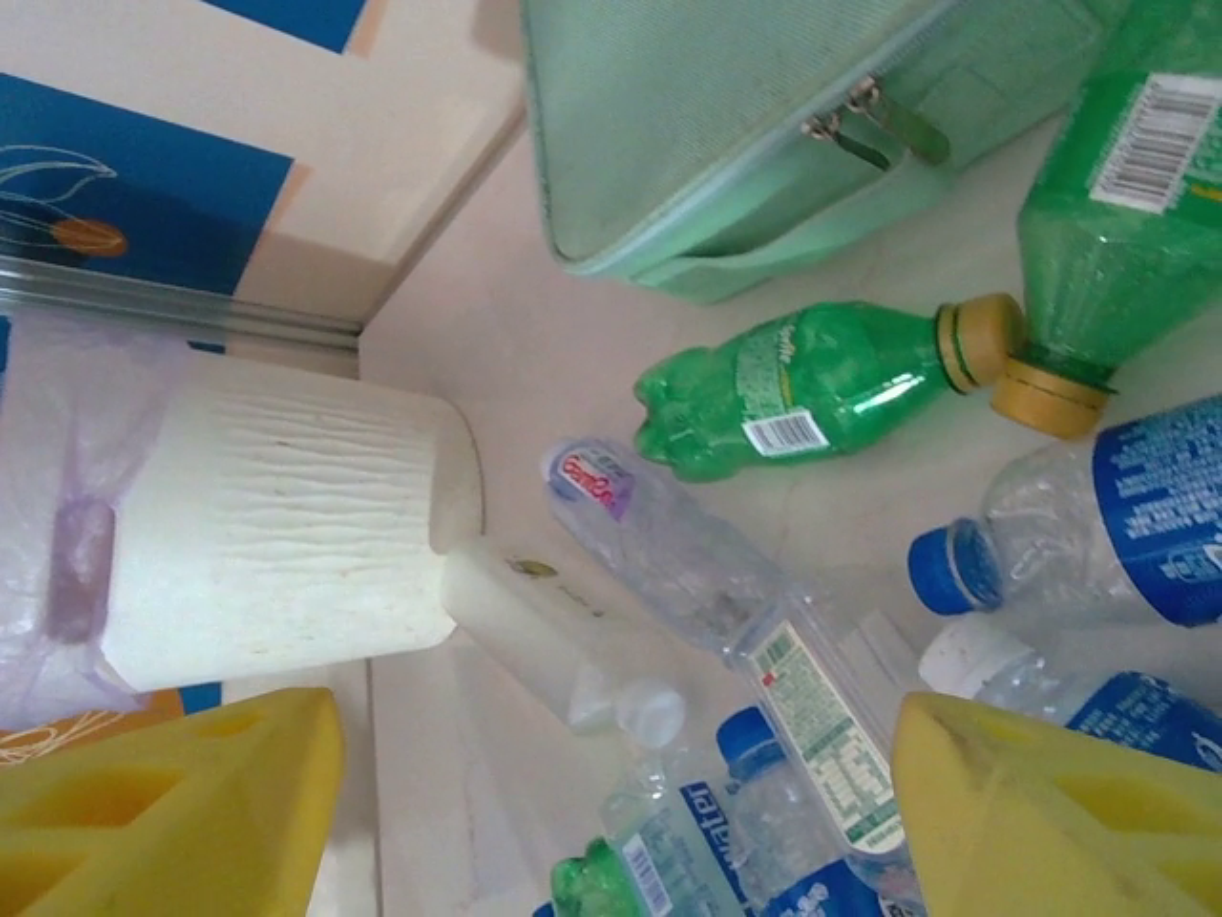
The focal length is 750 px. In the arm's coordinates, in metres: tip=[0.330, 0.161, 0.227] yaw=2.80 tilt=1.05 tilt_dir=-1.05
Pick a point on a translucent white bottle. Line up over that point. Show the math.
Translucent white bottle: at (1100, 530)
Spot straight below the gripper: (1191, 635)
Gap right in the image ≈ -0.003 m
Gap up in the image ≈ 0.030 m
Image right, in the arm's axes = (cos(yaw), sin(yaw)) = (cos(2.80), sin(2.80)) = (-0.942, 0.335)
Image up, in the arm's axes = (-sin(yaw), cos(yaw)) = (-0.335, -0.942)
Move = gap right × image right + gap up × image up = -0.003 × (-0.942, 0.335) + 0.030 × (-0.335, -0.942) = (-0.007, -0.029) m
Goal = tip + move = (0.330, 0.161) + (-0.007, -0.029) = (0.323, 0.132) m
Length of the move = √((-0.007)² + (-0.029)²) = 0.030 m
Lined up before moving (within 0.02 m)? 0.030 ≥ 0.02, so no
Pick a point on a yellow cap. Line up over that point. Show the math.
Yellow cap: at (1033, 396)
Spot straight below the gripper: (1191, 635)
Gap right in the image ≈ -0.021 m
Gap up in the image ≈ 0.070 m
Image right, in the arm's axes = (cos(yaw), sin(yaw)) = (cos(2.80), sin(2.80)) = (-0.942, 0.335)
Image up, in the arm's axes = (-sin(yaw), cos(yaw)) = (-0.335, -0.942)
Move = gap right × image right + gap up × image up = -0.021 × (-0.942, 0.335) + 0.070 × (-0.335, -0.942) = (-0.004, -0.073) m
Goal = tip + move = (0.330, 0.161) + (-0.004, -0.073) = (0.326, 0.088) m
Length of the move = √((-0.004)² + (-0.073)²) = 0.073 m
Lined up before moving (within 0.02 m)? 0.073 ≥ 0.02, so no
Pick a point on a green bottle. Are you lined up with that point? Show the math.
Green bottle: at (816, 383)
Spot straight below the gripper: (1191, 635)
Gap right in the image ≈ -0.091 m
Gap up in the image ≈ 0.085 m
Image right, in the arm's axes = (cos(yaw), sin(yaw)) = (cos(2.80), sin(2.80)) = (-0.942, 0.335)
Image up, in the arm's axes = (-sin(yaw), cos(yaw)) = (-0.335, -0.942)
Move = gap right × image right + gap up × image up = -0.091 × (-0.942, 0.335) + 0.085 × (-0.335, -0.942) = (0.057, -0.111) m
Goal = tip + move = (0.330, 0.161) + (0.057, -0.111) = (0.387, 0.050) m
Length of the move = √(0.057² + (-0.111)²) = 0.125 m
Lined up (within 0.02 m)? 0.125 ≥ 0.02, so no
